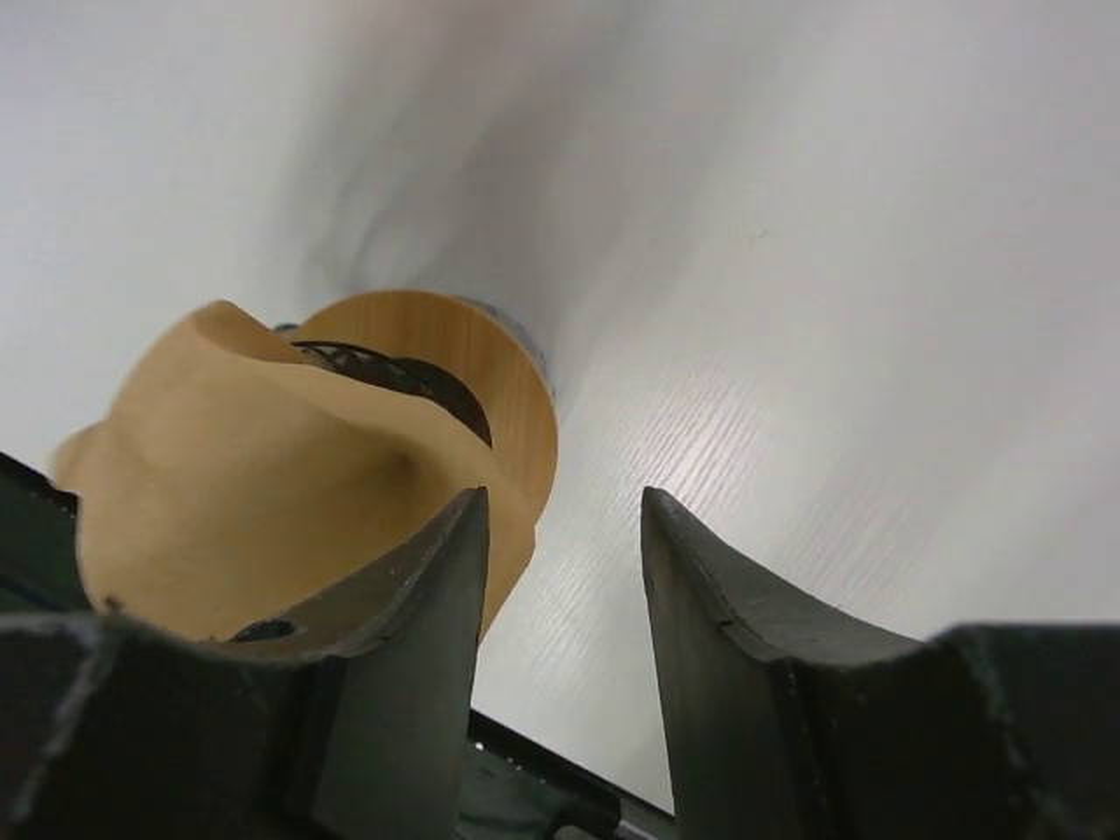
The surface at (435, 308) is 10.6 cm above the work surface.
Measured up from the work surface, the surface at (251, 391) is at 21.7 cm.
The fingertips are 22.1 cm off the work surface.
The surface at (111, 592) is 21.2 cm above the work surface.
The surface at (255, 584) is 19.7 cm above the work surface.
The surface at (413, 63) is 0.0 cm above the work surface.
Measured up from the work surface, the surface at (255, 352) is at 21.7 cm.
